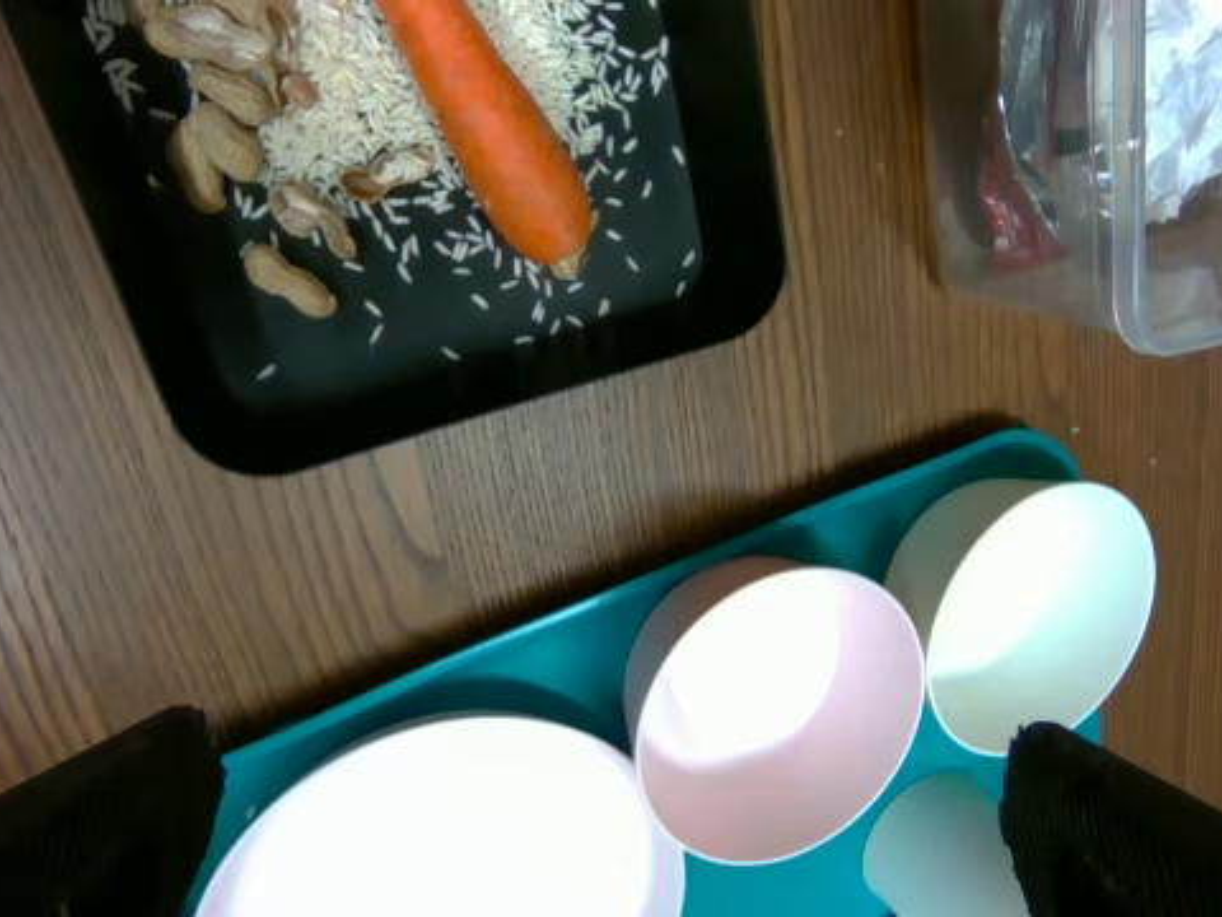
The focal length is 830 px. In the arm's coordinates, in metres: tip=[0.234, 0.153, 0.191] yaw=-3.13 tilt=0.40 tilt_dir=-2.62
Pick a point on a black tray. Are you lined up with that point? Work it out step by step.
Black tray: at (360, 390)
Where the gripper would land: (418, 436)
Error right in the image ≈ -0.014 m
Error up in the image ≈ 0.009 m
Image right, in the arm's axes = (cos(yaw), sin(yaw)) = (cos(-3.13), sin(-3.13)) = (-1.000, -0.012)
Image up, in the arm's axes = (-sin(yaw), cos(yaw)) = (0.012, -1.000)
Move = error right × image right + error up × image up = -0.014 × (-1.000, -0.012) + 0.009 × (0.012, -1.000) = (0.014, -0.009) m
Target = tip + move = (0.234, 0.153) + (0.014, -0.009) = (0.248, 0.144) m
Distance to move = √(0.014² + (-0.009)²) = 0.017 m
Lined up (within 0.02 m)? 0.017 < 0.02, so yes
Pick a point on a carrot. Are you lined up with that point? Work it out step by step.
Carrot: at (523, 174)
Where the gripper would land: (418, 436)
Error right in the image ≈ 0.033 m
Error up in the image ≈ 0.075 m
Image right, in the arm's axes = (cos(yaw), sin(yaw)) = (cos(-3.13), sin(-3.13)) = (-1.000, -0.012)
Image up, in the arm's axes = (-sin(yaw), cos(yaw)) = (0.012, -1.000)
Move = error right × image right + error up × image up = 0.033 × (-1.000, -0.012) + 0.075 × (0.012, -1.000) = (-0.032, -0.075) m
Target = tip + move = (0.234, 0.153) + (-0.032, -0.075) = (0.202, 0.078) m
Distance to move = √((-0.032)² + (-0.075)²) = 0.082 m
Lined up (within 0.02 m)? 0.082 ≥ 0.02, so no
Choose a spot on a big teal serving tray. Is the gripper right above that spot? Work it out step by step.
Big teal serving tray: at (546, 671)
Where the gripper would land: (418, 436)
Error right in the image ≈ 0.046 m
Error up in the image ≈ -0.101 m
Image right, in the arm's axes = (cos(yaw), sin(yaw)) = (cos(-3.13), sin(-3.13)) = (-1.000, -0.012)
Image up, in the arm's axes = (-sin(yaw), cos(yaw)) = (0.012, -1.000)
Move = error right × image right + error up × image up = 0.046 × (-1.000, -0.012) + (-0.101) × (0.012, -1.000) = (-0.047, 0.100) m
Target = tip + move = (0.234, 0.153) + (-0.047, 0.100) = (0.187, 0.253) m
Distance to move = √((-0.047)² + 0.100²) = 0.110 m
Lined up (within 0.02 m)? 0.110 ≥ 0.02, so no
